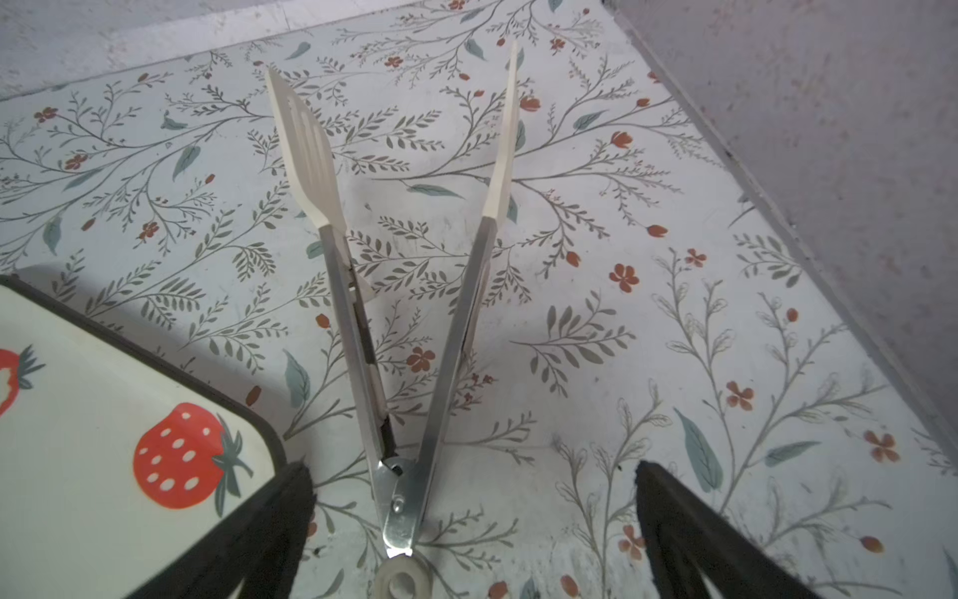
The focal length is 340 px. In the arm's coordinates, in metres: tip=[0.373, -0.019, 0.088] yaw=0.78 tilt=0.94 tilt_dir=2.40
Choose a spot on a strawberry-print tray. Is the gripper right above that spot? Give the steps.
Strawberry-print tray: pixel (134, 456)
Where the gripper would land: (483, 480)
Gap right in the picture ≈ -0.177 m
Gap up in the picture ≈ 0.010 m
Picture right, in the arm's axes = (cos(yaw), sin(yaw)) = (cos(0.78), sin(0.78)) = (0.711, 0.703)
Picture up, in the arm's axes = (-sin(yaw), cos(yaw)) = (-0.703, 0.711)
Move = gap right * picture right + gap up * picture up = -0.177 * (0.711, 0.703) + 0.010 * (-0.703, 0.711) = (-0.133, -0.117) m
Goal = tip + move = (0.373, -0.019) + (-0.133, -0.117) = (0.240, -0.136) m
Length of the move = sqrt((-0.133)^2 + (-0.117)^2) = 0.177 m
Lined up (within 0.02 m)? 0.177 >= 0.02, so no
